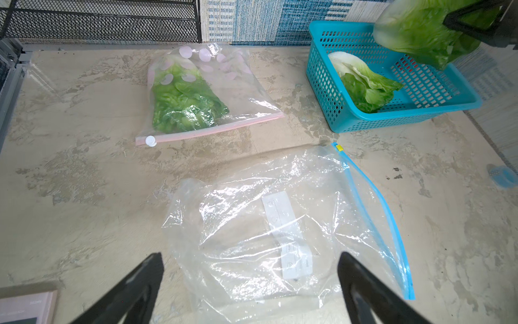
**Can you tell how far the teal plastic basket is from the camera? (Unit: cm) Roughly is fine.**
Around 47 cm.

